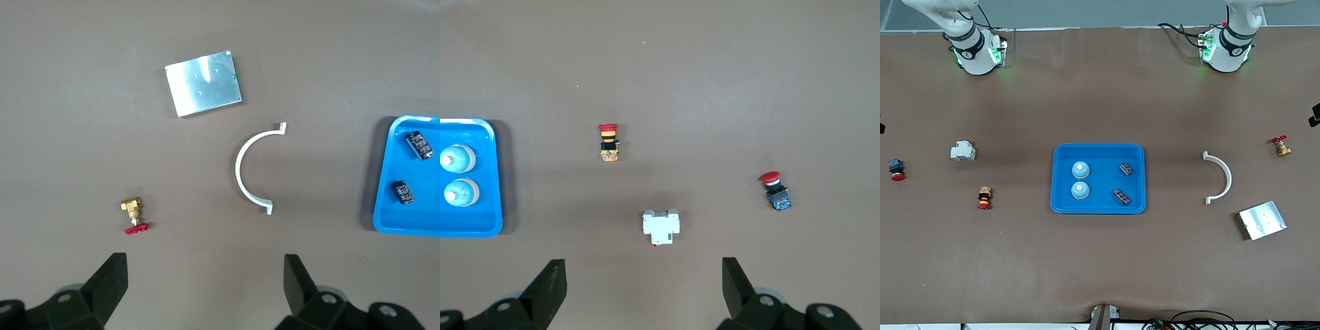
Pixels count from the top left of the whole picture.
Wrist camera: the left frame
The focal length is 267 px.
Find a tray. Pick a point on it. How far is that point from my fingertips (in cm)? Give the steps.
Where the fingertips would meet: pixel (205, 268), depth: about 16.4 cm
Tray: pixel (385, 206), depth: about 61.1 cm
Forward = object depth - fingertip depth = 61.1 - 16.4 = 44.7 cm
Right of the fingertips: about 38.7 cm
Down from the fingertips: about 2.5 cm
Straight-line distance = sqrt(forward^2 + right^2 + down^2) = sqrt(44.7^2 + 38.7^2 + 2.5^2) = 59.2 cm
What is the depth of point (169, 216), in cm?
59.6
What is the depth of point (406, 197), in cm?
58.2
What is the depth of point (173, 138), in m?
0.57
